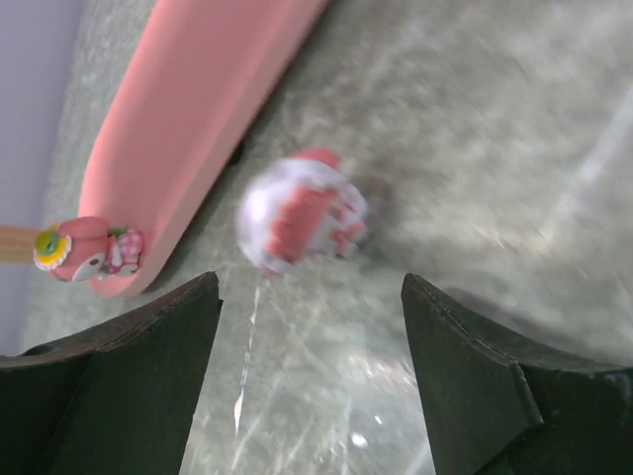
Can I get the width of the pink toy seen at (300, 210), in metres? 0.040 metres
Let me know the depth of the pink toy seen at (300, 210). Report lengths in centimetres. 15.0 centimetres
